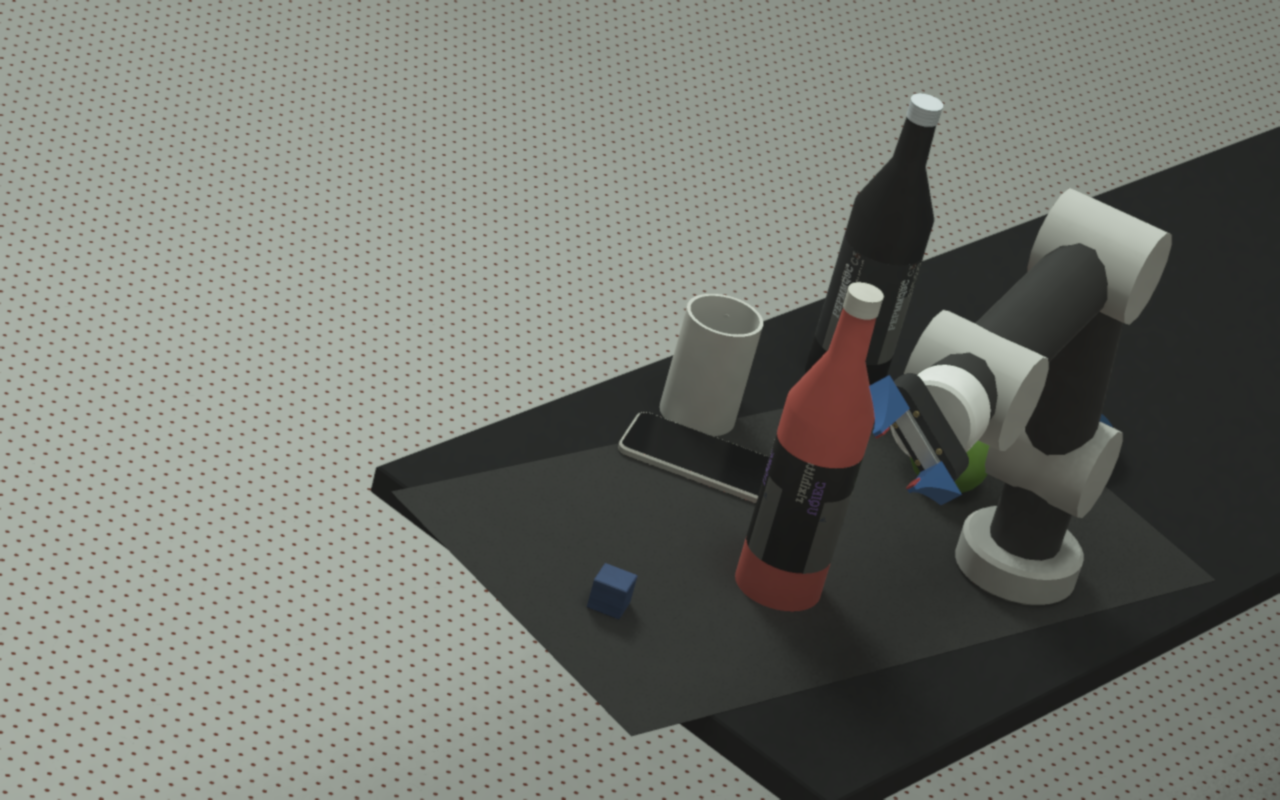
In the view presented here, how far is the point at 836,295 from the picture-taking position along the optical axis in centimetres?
382.6

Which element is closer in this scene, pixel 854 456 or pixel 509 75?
pixel 854 456

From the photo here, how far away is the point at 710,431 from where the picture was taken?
3.75m

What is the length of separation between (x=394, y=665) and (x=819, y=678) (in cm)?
102.0

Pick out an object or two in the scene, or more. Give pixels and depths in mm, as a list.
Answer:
- phone (695, 455): 3705 mm
- bottle (813, 467): 3466 mm

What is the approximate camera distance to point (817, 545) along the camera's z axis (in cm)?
351.1

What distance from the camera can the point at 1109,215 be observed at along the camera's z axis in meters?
3.42

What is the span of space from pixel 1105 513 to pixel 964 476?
0.16 metres

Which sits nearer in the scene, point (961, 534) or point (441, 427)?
point (961, 534)

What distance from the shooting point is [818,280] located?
17.438 ft

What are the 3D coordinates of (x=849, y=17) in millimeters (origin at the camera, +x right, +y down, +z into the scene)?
(304, -554, 5990)

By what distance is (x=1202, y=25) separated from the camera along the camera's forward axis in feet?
20.50

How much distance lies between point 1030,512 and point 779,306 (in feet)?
5.41

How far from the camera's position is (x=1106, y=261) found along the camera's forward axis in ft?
11.15

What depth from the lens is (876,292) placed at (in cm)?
342.3

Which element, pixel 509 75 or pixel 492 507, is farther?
pixel 509 75

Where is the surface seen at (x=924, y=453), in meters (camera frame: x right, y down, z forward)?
(0.220, 0.041, 3.194)

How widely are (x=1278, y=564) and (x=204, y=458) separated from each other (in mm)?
1378
